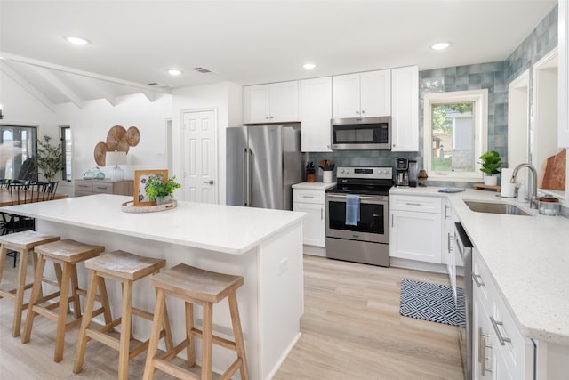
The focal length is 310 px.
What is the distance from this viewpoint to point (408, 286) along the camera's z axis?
3131 mm

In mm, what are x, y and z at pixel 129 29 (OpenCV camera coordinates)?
(-1323, -1364, 2672)

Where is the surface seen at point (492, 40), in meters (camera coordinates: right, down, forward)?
(1.96, -1.40, 2.94)

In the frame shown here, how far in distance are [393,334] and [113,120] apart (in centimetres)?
631

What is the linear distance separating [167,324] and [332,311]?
4.33 ft

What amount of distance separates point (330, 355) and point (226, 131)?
319cm

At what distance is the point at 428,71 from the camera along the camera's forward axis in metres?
3.89

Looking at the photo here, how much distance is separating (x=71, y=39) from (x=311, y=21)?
7.15 feet

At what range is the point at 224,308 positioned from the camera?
1.84 m

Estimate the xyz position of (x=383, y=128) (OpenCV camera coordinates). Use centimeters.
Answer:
(120, -74, 379)

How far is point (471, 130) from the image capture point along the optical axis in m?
3.86

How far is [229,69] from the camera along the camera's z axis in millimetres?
3859

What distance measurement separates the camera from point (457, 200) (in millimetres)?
2828

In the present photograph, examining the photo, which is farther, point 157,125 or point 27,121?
point 27,121

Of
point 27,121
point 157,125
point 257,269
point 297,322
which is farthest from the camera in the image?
point 27,121

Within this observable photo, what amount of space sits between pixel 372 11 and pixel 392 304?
2397mm

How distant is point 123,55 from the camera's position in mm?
3324

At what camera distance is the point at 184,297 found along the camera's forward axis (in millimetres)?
1565

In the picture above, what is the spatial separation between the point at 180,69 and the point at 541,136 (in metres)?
3.76

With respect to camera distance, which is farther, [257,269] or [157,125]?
[157,125]

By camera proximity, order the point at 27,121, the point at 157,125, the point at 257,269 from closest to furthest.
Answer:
the point at 257,269 < the point at 157,125 < the point at 27,121

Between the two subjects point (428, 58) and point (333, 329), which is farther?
point (428, 58)

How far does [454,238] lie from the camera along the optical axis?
85.6 inches
